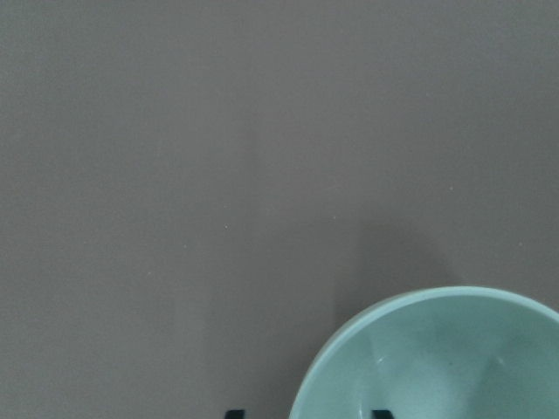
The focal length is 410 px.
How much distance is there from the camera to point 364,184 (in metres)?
0.206

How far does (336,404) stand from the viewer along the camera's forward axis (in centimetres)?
19.2

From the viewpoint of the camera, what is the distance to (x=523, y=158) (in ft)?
0.680

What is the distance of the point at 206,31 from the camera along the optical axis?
0.206 meters

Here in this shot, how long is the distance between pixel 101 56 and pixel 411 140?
0.535ft

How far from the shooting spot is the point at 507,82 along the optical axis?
208mm

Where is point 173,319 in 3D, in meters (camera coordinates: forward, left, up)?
(0.204, 0.053, -0.054)

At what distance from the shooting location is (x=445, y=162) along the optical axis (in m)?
0.207

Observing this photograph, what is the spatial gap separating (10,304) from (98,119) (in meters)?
0.103

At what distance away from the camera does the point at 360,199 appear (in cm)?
20.6

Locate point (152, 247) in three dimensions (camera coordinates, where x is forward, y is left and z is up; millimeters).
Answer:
(204, 64, -18)

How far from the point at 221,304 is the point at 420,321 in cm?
9.8

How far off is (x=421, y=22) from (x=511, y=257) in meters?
0.129

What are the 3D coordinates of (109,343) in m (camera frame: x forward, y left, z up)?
(0.203, 0.085, -0.067)

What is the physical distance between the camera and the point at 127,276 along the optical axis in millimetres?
204

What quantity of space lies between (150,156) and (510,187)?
0.184 metres

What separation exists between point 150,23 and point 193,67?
0.031 metres

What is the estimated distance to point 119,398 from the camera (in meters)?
0.203
